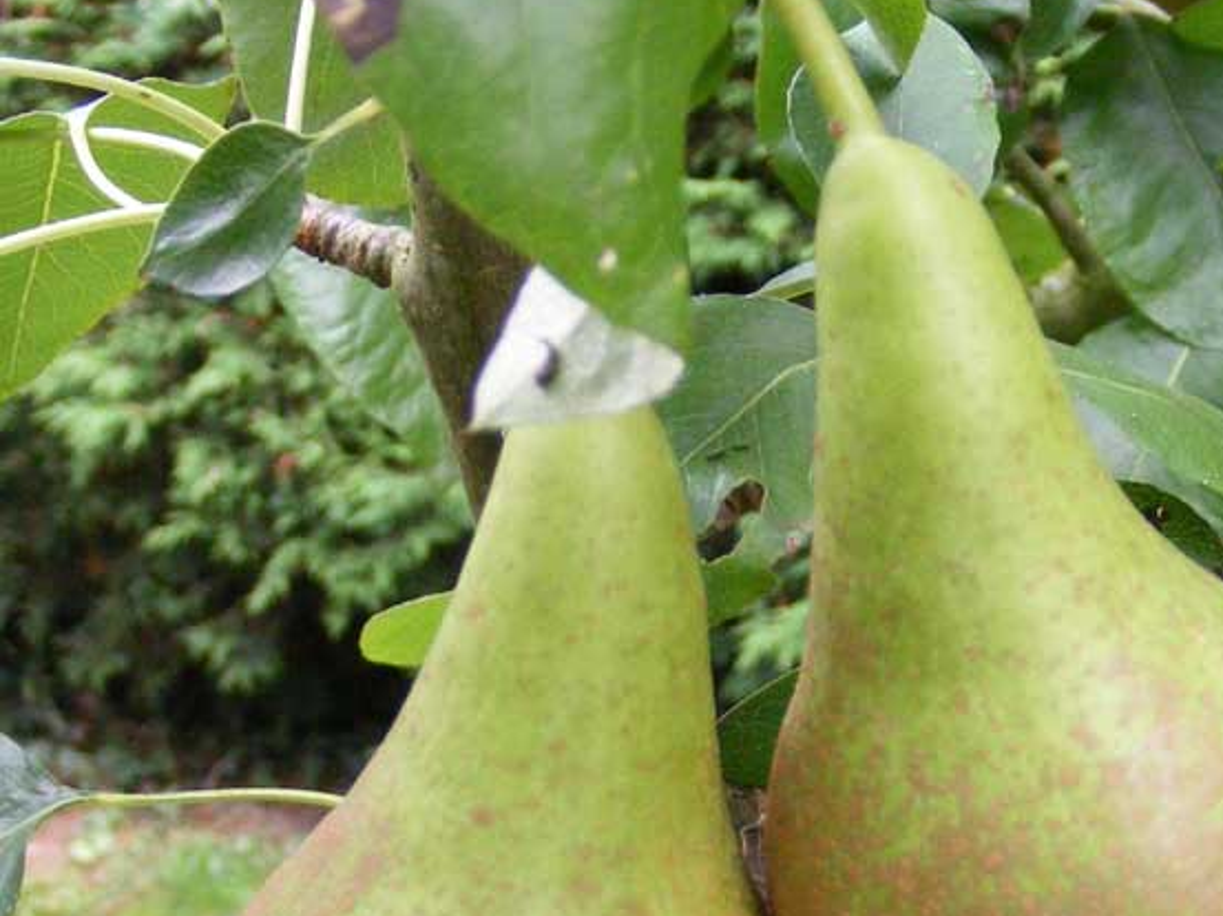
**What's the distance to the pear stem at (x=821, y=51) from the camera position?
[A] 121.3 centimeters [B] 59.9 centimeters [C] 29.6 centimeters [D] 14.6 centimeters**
C

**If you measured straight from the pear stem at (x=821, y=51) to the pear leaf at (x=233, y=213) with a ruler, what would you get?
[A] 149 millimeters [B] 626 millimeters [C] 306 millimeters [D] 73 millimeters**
D

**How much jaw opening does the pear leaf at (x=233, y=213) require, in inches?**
0.5 inches

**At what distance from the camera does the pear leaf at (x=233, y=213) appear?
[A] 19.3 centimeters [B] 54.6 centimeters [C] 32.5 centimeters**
C

